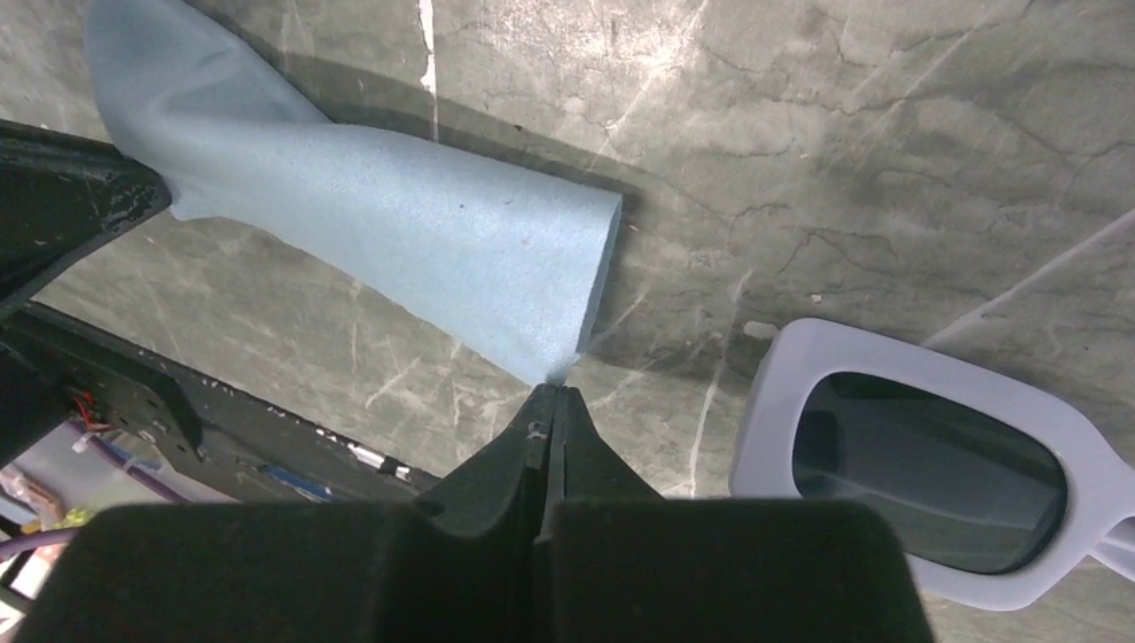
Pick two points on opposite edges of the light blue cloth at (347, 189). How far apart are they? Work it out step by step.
Actual size ≈ 13.1 cm
Edge pixels: (91, 77), (597, 300)
Size in pixels = √((597 − 91)² + (300 − 77)²) = 553 px
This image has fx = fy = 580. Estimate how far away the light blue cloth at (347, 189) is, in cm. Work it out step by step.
Distance = focal length × actual size / size in pixels = 580 × 13.1 / 553 = 13.7 cm
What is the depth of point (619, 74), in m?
0.110
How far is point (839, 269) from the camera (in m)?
0.118
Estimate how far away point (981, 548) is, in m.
0.114
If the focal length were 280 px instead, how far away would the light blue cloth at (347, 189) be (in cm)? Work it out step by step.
Distance = focal length × actual size / size in pixels = 280 × 13.1 / 553 = 6.6 cm
